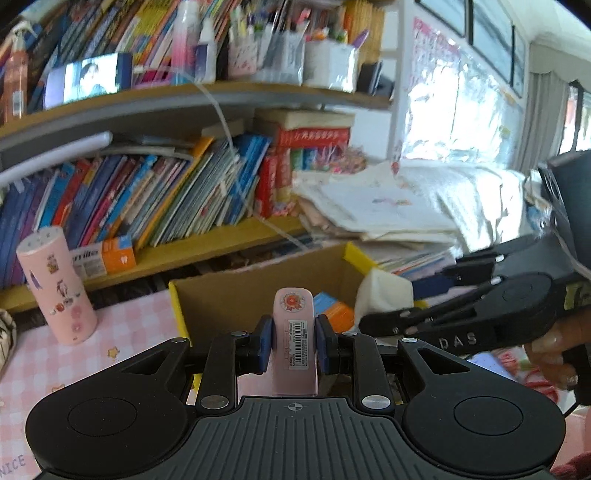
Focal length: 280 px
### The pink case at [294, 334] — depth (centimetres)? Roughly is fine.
13 centimetres

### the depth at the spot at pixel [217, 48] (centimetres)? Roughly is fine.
37 centimetres

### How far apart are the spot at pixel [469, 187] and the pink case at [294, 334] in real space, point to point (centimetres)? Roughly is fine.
142 centimetres

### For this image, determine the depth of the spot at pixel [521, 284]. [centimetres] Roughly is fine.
12 centimetres

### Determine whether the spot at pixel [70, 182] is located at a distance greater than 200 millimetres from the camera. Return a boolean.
true

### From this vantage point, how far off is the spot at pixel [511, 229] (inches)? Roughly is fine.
56 inches

